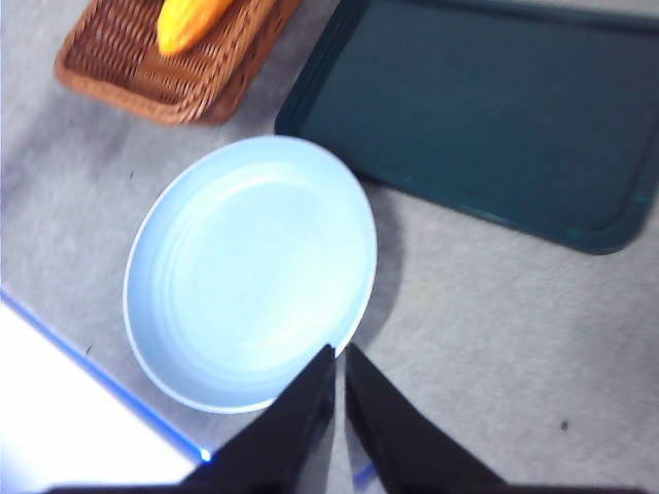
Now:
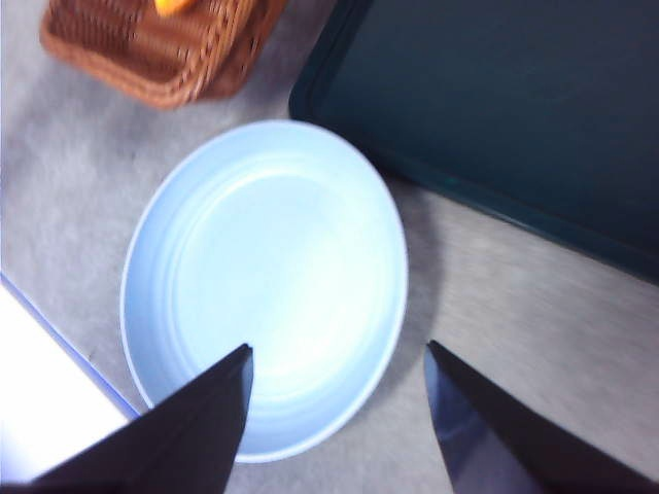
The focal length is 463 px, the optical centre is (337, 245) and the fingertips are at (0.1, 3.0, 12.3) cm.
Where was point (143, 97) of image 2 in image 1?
[152, 116]
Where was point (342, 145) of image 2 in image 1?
[322, 154]
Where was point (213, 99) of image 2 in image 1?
[208, 124]
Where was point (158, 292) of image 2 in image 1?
[156, 287]
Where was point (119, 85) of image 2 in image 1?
[130, 107]
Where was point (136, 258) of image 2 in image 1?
[137, 260]
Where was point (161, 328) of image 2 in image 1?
[160, 316]
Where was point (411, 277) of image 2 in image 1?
[379, 256]
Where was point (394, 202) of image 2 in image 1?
[365, 199]
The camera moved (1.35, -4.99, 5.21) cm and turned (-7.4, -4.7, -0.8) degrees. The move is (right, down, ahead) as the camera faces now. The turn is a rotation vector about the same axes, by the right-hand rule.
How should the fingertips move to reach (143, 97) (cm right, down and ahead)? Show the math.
In image 1: (152, 116)
Lens distortion: small
Without the rotation = (152, 116) rotated by (7.4, 4.7, 0.8) degrees = (190, 51)
Parallax in x = 190 - 143 = 47 px
Pixels from centre = 190 - 337 = -147 px
Depth = (focal length * move right - pixels from centre * move ahead) / parallax = (463 * 1.35 - (-147) * 5.21) / 47 = (625.05 - (-765.87)) / 47 = 1390.92 / 47 = 29.6 cm
Right of the camera = (x - centre x) * depth / focal length = (143 - 337) * 29.6 / 463 = -12.4 cm
Down from the camera = (y - centre y) * depth / focal length = (97 - 245) * 29.6 / 463 = -9.5 cm
Offset = (right, down, depth) - fingertips = (-12.4, -9.5, 29.6) - (0.1, 3.0, 12.3) = (-12.5, -12.5, 17.3) cm
Would the fingertips close on that exact spot? no
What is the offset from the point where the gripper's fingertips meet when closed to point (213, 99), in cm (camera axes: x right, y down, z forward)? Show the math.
In image 1: (208, 124)
Lens distortion: small
Without the rotation = (208, 124) rotated by (7.4, 4.7, 0.8) degrees = (246, 59)
Parallax in y = 59 - 99 = -40 px
Pixels from centre = 59 - 245 = -186 px
Depth = (focal length * move down - pixels from centre * move ahead) / parallax = (463 * (-4.99) - (-186) * 5.21) / (-40) = (-2310.37 - (-969.06)) / (-40) = -1341.31 / (-40) = 33.5 cm
Right of the camera = (x - centre x) * depth / focal length = (213 - 337) * 33.5 / 463 = -9.0 cm
Down from the camera = (y - centre y) * depth / focal length = (99 - 245) * 33.5 / 463 = -10.6 cm
Offset = (right, down, depth) - fingertips = (-9.0, -10.6, 33.5) - (0.1, 3.0, 12.3) = (-9.1, -13.6, 21.2) cm
Would the fingertips close on that exact spot? no
